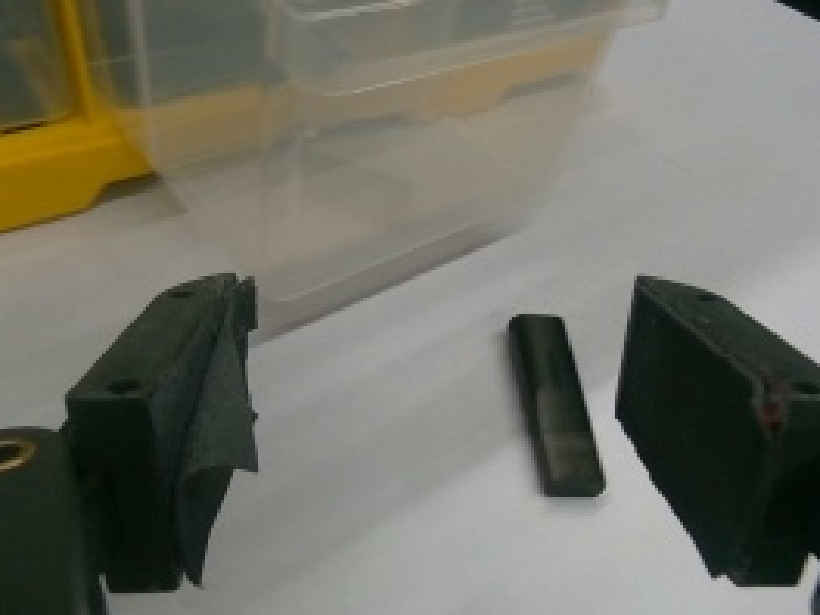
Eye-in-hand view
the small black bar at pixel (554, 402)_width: 0.7 in
